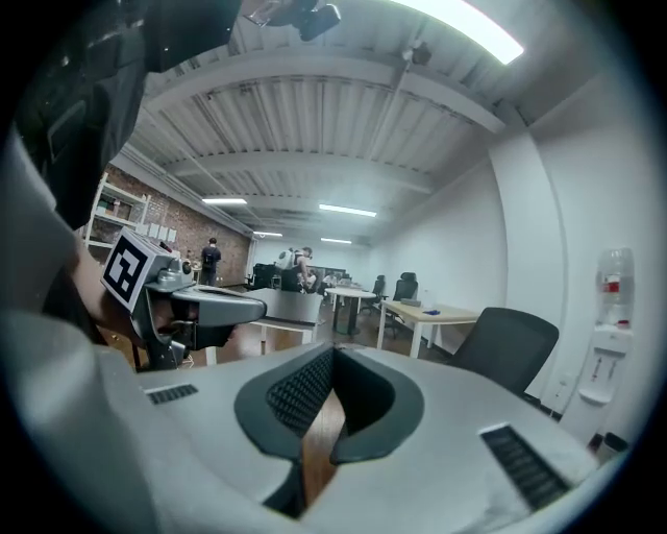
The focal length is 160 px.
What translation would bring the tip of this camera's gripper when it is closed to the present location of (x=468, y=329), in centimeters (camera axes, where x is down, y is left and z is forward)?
(79.3, -175.3, 146.4)

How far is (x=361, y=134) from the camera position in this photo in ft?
5.857

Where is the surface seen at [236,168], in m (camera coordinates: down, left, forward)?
(-1.677, 1.716, 2.237)

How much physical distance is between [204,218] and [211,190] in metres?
0.966

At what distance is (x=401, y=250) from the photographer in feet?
12.066

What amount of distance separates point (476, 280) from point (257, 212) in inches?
230.18

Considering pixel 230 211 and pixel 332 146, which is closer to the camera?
pixel 332 146

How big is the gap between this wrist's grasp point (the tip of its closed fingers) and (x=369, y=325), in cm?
351.0

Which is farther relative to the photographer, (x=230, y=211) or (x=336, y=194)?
(x=230, y=211)

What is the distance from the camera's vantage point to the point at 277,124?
1.669 m

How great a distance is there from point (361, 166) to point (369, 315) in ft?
11.892

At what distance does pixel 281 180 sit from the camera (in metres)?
3.170

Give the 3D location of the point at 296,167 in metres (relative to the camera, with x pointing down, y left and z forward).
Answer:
(-1.593, 0.614, 2.311)

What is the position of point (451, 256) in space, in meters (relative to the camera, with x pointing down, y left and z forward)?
(-0.119, -1.793, 2.048)

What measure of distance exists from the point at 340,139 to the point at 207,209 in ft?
14.471

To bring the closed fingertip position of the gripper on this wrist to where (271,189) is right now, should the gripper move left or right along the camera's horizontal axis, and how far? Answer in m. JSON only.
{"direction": "left", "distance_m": 1.552}

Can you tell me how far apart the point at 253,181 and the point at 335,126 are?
2.417m

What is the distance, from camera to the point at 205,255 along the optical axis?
11.331ft

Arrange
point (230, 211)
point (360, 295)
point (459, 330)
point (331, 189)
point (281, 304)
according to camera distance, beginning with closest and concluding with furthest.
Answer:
point (281, 304) < point (459, 330) < point (360, 295) < point (331, 189) < point (230, 211)

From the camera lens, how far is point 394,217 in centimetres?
407.7

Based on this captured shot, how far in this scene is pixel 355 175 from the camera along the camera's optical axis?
2392 mm

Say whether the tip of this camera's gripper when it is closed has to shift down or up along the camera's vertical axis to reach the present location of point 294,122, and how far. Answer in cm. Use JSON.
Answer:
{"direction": "up", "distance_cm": 194.8}

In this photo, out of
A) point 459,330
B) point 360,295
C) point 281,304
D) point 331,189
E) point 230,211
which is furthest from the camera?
point 230,211

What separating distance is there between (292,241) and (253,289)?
2398 mm

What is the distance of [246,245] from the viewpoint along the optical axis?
6163mm

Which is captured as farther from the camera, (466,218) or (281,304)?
(466,218)

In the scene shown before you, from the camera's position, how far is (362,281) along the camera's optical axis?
224.87 inches
